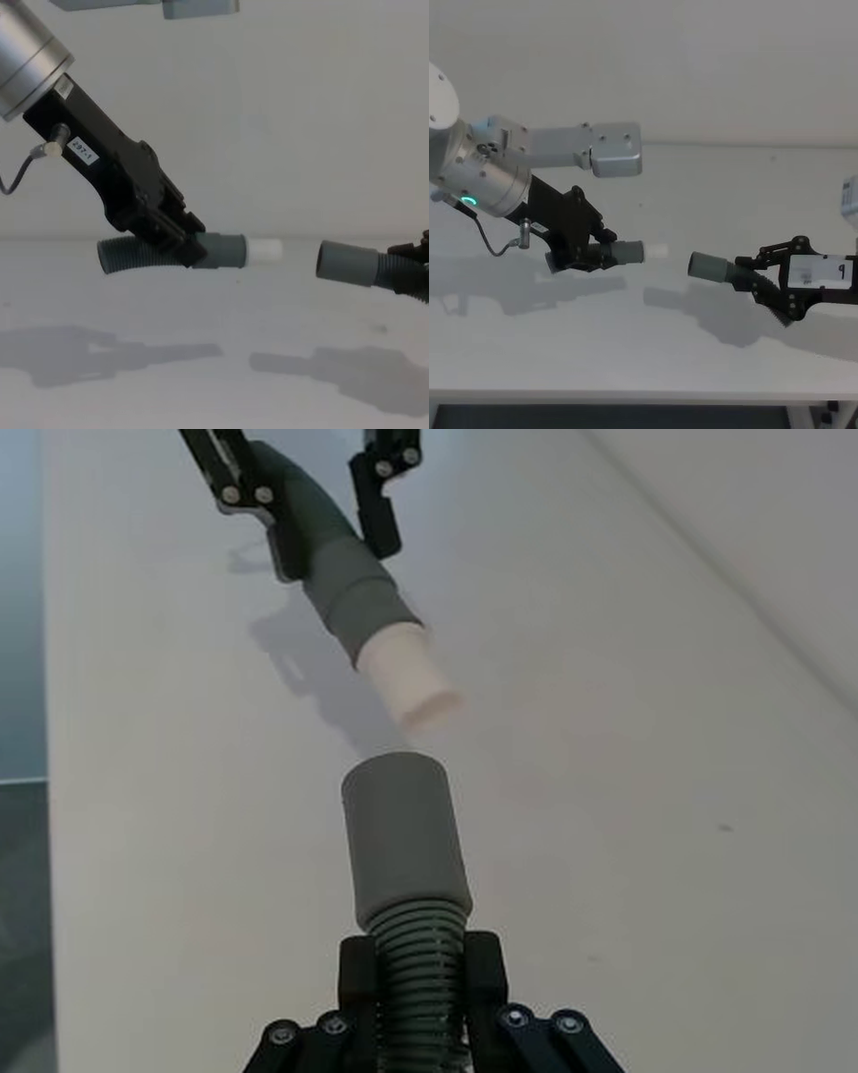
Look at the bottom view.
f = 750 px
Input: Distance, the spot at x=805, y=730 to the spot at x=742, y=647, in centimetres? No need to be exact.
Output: Around 8 centimetres, point to point.
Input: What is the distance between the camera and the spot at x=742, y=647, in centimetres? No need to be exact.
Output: Approximately 51 centimetres.
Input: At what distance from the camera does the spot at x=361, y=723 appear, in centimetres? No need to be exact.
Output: That's 35 centimetres.
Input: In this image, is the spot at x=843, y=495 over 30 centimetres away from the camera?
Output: yes
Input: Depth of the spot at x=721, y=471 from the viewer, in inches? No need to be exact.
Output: I'd estimate 25 inches.
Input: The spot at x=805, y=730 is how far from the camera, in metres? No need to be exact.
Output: It's about 0.45 metres away.
